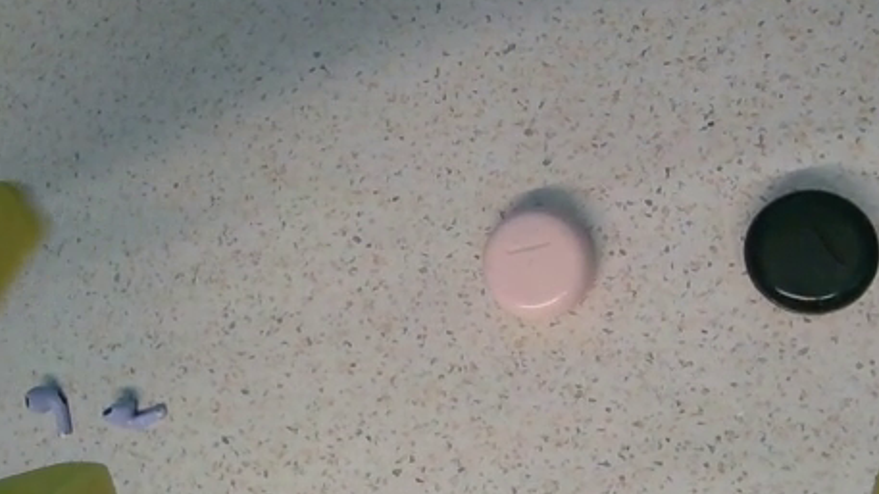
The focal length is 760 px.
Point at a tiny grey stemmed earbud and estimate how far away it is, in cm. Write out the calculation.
Pixel: (47, 396)
Opposite edges: (35, 388), (71, 425)
Size in the image = √((71 − 35)² + (425 − 388)²) = 52 px
Actual size ≈ 2.9 cm
Distance = focal length × actual size / size in the image = 760 × 2.9 / 52 = 42.4 cm
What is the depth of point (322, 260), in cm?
38.2
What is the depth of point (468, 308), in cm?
35.1
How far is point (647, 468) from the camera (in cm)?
31.2
